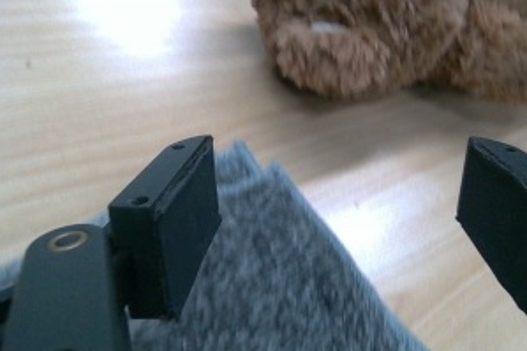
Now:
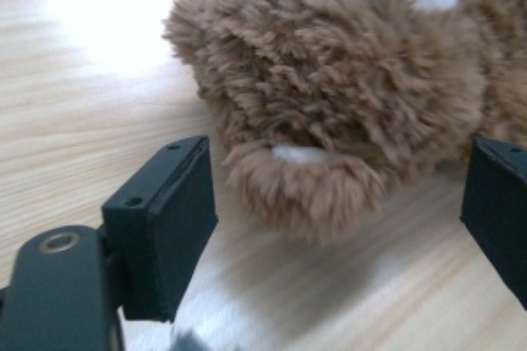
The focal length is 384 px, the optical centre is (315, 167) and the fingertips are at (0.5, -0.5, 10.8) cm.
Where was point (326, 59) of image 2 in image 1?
out of view
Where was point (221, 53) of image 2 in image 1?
out of view
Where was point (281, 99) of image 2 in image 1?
out of view
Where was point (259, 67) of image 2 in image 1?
out of view
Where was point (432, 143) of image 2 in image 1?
[424, 31]
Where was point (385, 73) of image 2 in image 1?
out of view
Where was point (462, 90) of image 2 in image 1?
out of view
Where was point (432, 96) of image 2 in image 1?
out of view
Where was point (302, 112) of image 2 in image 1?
out of view
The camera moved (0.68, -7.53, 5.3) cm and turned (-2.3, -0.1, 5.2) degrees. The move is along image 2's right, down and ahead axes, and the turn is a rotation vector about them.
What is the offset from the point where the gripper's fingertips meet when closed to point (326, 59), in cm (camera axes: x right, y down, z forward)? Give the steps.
In image 1: out of view, so can't triangulate
Depth ≈ 14.4 cm
Right of the camera = (x − centre x) × depth ÷ focal length = (326 − 315) × 14.4 ÷ 384 = 0.4 cm
Down from the camera = (y − centre y) × depth ÷ focal length = (59 − 167) × 14.4 ÷ 384 = -4.0 cm
Offset = (right, down, depth) − fingertips = (0.4, -4.0, 14.4) − (0.5, -0.5, 10.8) = (-0.1, -3.5, 3.6) cm
Between the fingers? no
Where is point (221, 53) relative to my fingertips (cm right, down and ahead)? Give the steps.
In image 1: out of view, so can't triangulate
Depth ≈ 16.1 cm
Right of the camera = (x − centre x) × depth ÷ focal length = (221 − 315) × 16.1 ÷ 384 = -3.9 cm
Down from the camera = (y − centre y) × depth ÷ focal length = (53 − 167) × 16.1 ÷ 384 = -4.8 cm
Offset = (right, down, depth) − fingertips = (-3.9, -4.8, 16.1) − (0.5, -0.5, 10.8) = (-4.4, -4.3, 5.3) cm
Between the fingers? no
